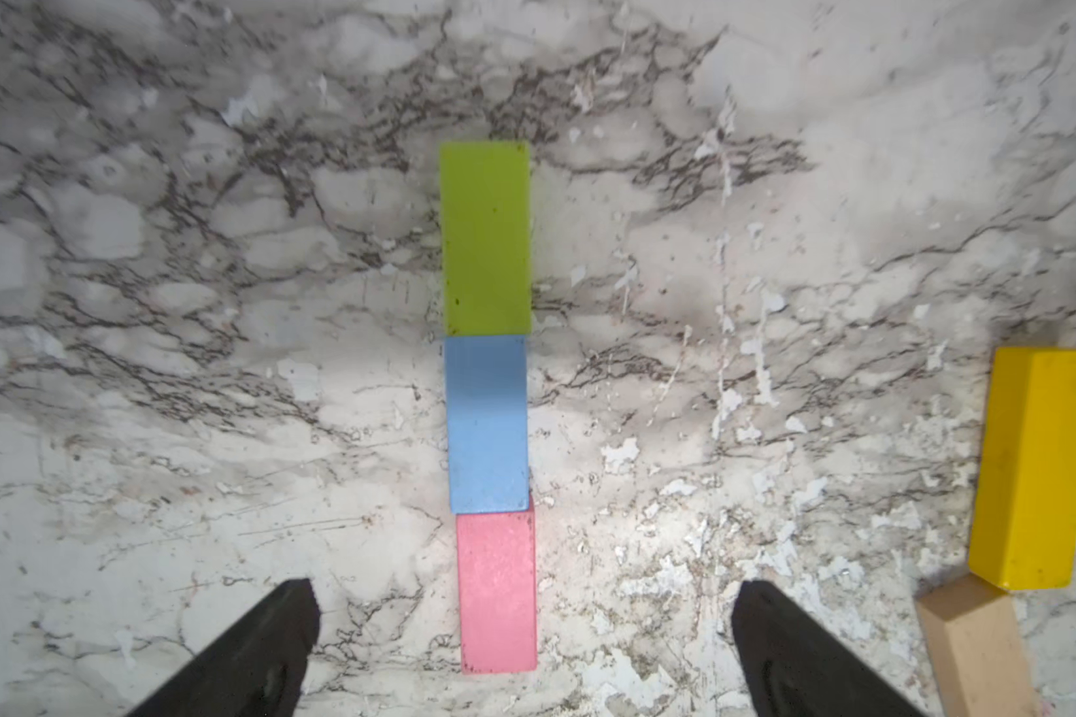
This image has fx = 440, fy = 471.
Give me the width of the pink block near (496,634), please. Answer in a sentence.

Measured across, the pink block near (496,634) comes to 28 millimeters.

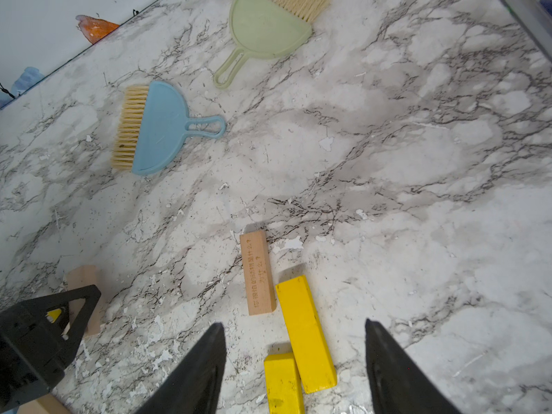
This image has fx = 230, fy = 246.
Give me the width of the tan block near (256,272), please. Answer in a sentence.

Measured across, the tan block near (256,272) comes to 29 millimeters.

